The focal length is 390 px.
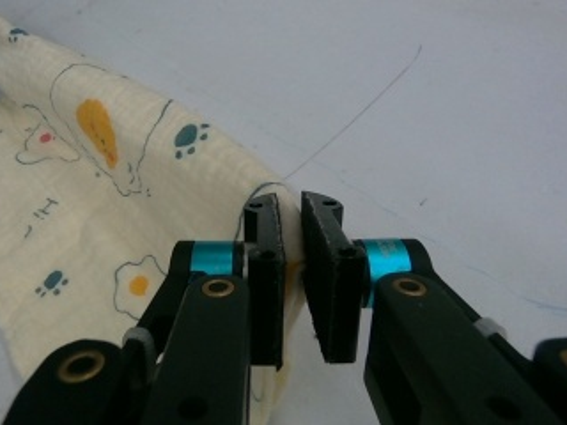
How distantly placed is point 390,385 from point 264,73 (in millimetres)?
203

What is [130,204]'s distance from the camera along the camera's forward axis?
0.193 meters

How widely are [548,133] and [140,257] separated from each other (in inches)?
7.60

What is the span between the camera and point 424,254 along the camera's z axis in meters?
0.083

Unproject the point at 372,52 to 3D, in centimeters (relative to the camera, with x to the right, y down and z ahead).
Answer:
(5.1, -9.2, 22.6)

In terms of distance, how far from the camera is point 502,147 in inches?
7.03

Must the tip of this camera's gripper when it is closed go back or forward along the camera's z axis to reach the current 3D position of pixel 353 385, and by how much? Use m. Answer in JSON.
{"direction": "forward", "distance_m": 0.026}

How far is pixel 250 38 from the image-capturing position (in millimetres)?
254

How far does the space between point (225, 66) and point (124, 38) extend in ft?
0.335

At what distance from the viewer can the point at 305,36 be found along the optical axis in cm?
24.4

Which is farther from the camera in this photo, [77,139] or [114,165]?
[77,139]

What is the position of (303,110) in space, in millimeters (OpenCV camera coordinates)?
(11, -56, 212)

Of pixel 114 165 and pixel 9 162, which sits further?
pixel 9 162

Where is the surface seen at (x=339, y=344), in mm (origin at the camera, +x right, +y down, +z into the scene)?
(11, 27, 80)

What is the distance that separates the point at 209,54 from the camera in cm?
25.4

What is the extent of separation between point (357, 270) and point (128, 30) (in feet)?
0.971

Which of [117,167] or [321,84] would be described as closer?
[117,167]

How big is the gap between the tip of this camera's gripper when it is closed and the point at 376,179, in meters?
0.084

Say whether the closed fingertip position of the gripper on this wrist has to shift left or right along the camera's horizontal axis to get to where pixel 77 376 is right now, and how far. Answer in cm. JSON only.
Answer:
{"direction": "left", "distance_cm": 2.8}

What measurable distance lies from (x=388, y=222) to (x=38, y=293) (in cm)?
17.1

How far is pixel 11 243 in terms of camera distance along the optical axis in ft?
0.657

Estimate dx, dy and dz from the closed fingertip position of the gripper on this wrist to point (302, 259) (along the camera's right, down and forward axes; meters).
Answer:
(0.006, 0.005, -0.015)

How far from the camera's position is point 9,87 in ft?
0.719

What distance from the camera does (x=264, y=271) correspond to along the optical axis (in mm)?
75

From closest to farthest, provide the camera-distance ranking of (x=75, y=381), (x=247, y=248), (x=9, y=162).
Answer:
(x=75, y=381)
(x=247, y=248)
(x=9, y=162)

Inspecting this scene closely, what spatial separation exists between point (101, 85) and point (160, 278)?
0.318 ft

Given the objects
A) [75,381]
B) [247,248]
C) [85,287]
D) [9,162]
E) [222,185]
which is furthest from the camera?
[9,162]
